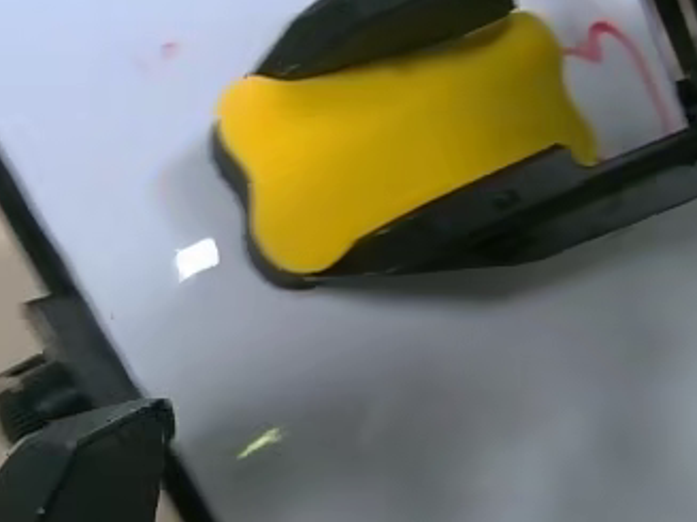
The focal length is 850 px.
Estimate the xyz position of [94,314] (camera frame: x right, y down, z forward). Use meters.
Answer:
(-0.039, 0.009, 0.132)

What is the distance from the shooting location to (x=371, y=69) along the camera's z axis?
0.482ft

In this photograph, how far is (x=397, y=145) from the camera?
0.144 metres

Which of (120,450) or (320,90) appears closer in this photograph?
(120,450)

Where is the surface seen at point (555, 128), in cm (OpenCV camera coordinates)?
(3.6, -2.3, 15.1)

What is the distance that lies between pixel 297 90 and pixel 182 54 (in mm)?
24

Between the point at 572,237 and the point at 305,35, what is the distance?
2.26 inches

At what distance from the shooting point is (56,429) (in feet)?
0.280

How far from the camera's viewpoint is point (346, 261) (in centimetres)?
14.2

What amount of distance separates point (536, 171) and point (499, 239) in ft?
0.042

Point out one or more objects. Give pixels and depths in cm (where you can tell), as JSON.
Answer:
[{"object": "red drawing", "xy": [623, 52]}, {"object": "eraser", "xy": [395, 128], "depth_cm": 14.5}]

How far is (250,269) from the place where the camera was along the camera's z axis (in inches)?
5.74

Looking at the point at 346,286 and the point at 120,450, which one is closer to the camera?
the point at 120,450

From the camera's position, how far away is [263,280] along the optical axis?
14.6cm

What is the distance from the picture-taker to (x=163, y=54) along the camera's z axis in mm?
152

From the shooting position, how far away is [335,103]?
14.4 centimetres

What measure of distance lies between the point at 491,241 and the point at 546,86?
0.101ft
